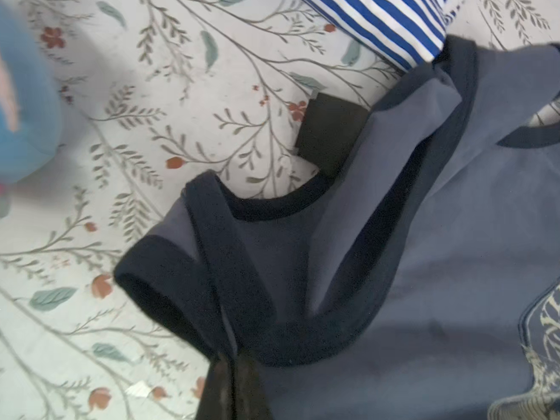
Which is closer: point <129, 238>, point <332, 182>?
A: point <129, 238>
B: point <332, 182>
A
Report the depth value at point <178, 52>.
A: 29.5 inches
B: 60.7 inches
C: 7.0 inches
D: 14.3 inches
C
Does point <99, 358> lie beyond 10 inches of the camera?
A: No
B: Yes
A
